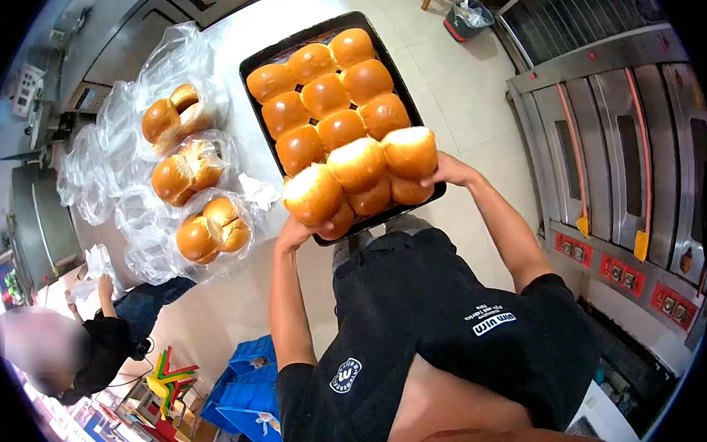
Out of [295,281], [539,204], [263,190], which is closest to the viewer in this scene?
[295,281]

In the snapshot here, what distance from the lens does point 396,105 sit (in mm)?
553

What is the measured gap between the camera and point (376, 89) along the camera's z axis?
53.9 centimetres

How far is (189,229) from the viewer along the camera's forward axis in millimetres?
516

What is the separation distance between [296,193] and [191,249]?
332 mm

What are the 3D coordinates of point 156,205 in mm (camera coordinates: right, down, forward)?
(-658, -47, 608)

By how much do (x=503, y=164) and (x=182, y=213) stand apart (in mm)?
1697

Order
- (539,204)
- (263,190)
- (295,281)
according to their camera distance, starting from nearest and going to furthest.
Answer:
(295,281) → (263,190) → (539,204)

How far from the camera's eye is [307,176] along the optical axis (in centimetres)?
46.6

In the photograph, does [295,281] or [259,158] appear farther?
[259,158]

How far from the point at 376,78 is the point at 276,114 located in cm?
26.7

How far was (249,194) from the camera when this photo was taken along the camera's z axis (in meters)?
0.663

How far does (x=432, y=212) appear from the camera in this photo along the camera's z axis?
127.1cm

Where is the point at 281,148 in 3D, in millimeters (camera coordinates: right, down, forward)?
(-183, -184, 579)

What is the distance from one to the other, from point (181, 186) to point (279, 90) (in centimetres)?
36.3

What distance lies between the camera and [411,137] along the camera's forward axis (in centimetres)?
45.8

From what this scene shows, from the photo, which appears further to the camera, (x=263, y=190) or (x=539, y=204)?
(x=539, y=204)

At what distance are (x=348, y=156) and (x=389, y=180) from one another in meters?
0.143

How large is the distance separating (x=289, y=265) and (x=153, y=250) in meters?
0.618

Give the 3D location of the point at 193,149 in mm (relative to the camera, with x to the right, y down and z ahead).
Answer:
(-424, -186, 518)

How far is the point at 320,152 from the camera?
0.569 metres

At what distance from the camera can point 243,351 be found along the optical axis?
1.512 m
